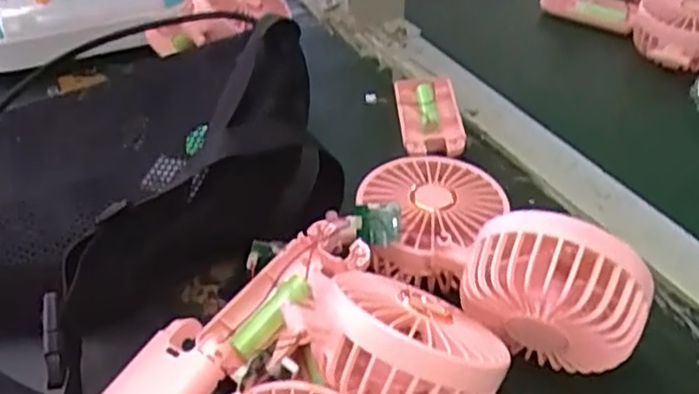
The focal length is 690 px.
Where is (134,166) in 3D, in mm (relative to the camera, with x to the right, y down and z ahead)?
(-120, -17, 383)

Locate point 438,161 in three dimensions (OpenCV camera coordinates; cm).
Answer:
(5.3, -2.1, 40.8)

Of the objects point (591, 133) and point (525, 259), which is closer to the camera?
point (525, 259)

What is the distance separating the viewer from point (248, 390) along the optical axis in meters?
0.297

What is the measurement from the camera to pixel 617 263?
299 millimetres

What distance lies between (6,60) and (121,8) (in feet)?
0.315

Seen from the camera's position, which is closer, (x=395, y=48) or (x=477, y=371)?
(x=477, y=371)

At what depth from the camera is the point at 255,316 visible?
343 millimetres

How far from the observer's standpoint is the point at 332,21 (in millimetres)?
602

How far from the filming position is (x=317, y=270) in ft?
1.198

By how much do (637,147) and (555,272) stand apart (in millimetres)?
304

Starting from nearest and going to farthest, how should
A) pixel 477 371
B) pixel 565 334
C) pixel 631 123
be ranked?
pixel 477 371, pixel 565 334, pixel 631 123

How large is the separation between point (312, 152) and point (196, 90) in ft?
0.277

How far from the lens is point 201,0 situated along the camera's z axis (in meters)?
0.518

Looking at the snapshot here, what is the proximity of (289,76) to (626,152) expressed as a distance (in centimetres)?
31.2

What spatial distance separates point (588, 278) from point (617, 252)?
18 mm

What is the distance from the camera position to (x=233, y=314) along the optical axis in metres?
0.346

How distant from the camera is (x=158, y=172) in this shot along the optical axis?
381 mm

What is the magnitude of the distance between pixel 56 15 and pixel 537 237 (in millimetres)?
417

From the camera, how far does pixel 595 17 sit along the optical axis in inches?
23.50

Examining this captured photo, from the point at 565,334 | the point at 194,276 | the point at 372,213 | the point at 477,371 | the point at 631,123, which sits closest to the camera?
the point at 477,371

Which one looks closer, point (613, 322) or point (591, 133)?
point (613, 322)

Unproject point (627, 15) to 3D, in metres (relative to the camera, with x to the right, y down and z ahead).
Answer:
(0.241, -0.157, 0.593)
